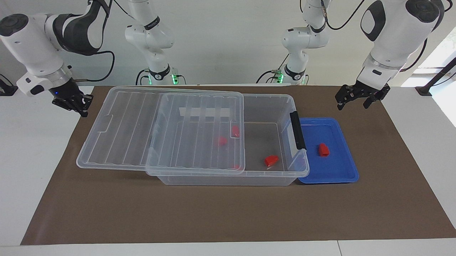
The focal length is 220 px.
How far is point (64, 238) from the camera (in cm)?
78.1
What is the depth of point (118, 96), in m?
0.935
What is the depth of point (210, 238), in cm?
79.0
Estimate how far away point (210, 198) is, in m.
0.876
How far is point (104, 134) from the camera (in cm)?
81.9
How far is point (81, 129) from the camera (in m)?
1.050
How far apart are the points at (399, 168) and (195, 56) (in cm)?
154.7
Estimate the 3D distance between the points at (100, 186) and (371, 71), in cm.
102.9
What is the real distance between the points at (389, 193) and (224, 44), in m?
1.432
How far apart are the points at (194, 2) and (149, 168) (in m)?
1.213
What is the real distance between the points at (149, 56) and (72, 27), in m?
0.626
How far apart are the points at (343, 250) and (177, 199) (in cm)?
63.8
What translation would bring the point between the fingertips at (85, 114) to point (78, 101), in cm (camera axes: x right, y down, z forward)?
2.8, -3.9, -7.5
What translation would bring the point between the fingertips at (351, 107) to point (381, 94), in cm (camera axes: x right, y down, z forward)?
5.8, -3.5, -6.2
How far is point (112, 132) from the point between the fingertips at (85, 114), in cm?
10.9
